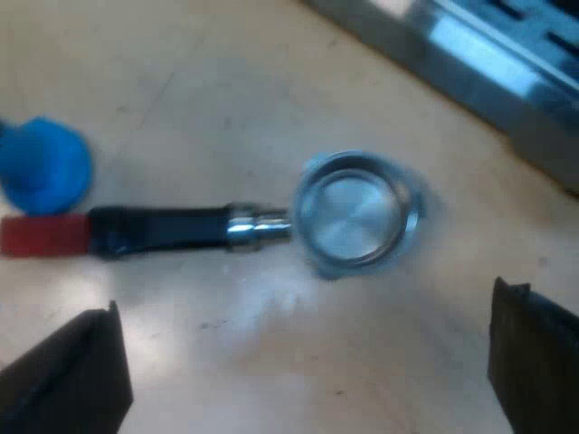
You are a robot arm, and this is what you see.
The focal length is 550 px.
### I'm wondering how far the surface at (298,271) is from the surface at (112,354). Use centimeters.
19.5

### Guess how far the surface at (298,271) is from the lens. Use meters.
0.295

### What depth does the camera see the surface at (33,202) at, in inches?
11.4

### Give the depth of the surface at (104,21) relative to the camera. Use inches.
12.5

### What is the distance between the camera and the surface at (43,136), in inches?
11.2

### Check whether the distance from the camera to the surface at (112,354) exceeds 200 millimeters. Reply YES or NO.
NO.

